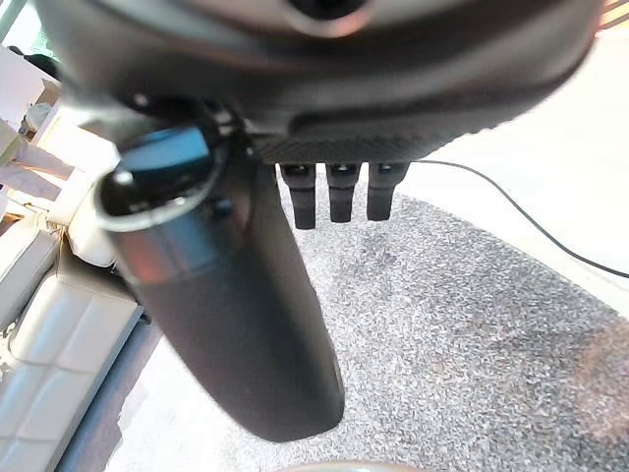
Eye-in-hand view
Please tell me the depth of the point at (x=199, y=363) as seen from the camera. 7.2 cm
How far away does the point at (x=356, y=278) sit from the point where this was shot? 51.1 cm
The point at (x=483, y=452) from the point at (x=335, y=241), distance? 37.9 cm
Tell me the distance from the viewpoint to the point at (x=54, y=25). 4.2 cm
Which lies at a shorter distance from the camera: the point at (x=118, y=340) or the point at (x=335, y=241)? The point at (x=335, y=241)
